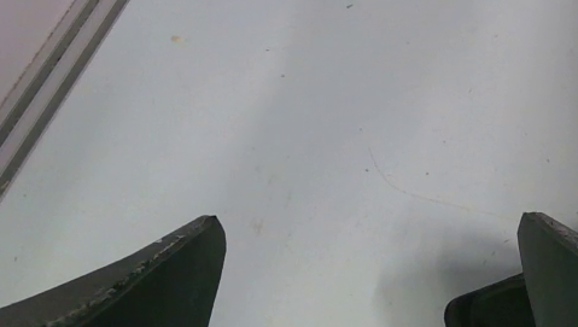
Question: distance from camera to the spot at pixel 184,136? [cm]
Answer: About 41.2 centimeters

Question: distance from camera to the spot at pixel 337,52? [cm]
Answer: About 44.4 centimeters

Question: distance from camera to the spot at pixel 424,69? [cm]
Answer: About 43.9 centimeters

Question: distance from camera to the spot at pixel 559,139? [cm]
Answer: About 41.7 centimeters

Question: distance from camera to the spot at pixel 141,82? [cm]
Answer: About 42.9 centimeters

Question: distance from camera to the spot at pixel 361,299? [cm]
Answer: About 36.6 centimeters

